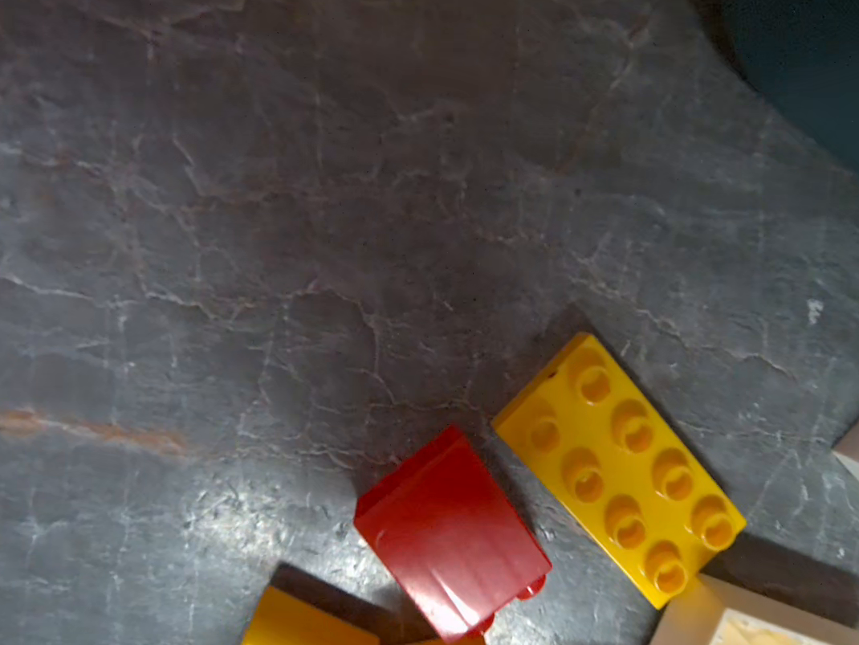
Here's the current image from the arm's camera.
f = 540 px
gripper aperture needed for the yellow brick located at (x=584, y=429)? 0.031 m
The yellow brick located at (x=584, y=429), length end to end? 0.064 m
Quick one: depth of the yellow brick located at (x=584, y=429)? 0.131 m
